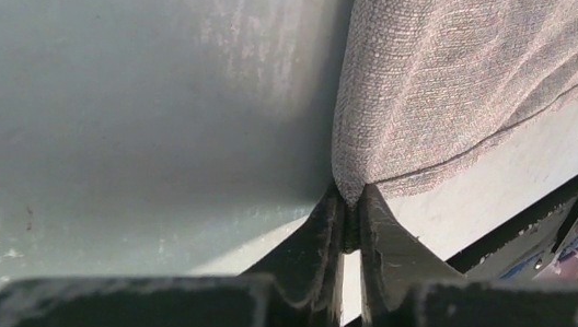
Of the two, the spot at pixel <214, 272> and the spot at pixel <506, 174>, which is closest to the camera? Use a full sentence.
Between the spot at pixel <214, 272> and the spot at pixel <506, 174>, the one closer to the camera is the spot at pixel <214, 272>.
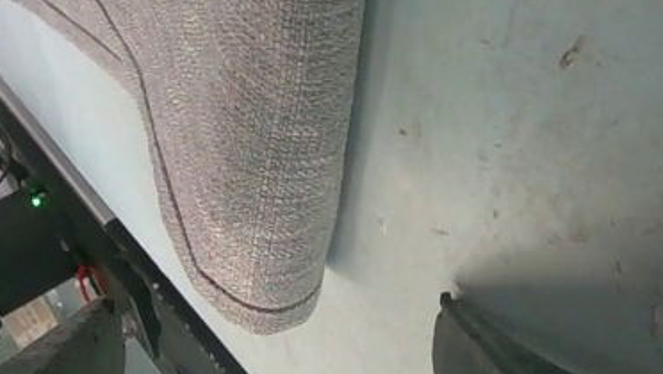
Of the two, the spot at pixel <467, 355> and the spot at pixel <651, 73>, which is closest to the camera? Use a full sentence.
Between the spot at pixel <467, 355> and the spot at pixel <651, 73>, the one closer to the camera is the spot at pixel <651, 73>.
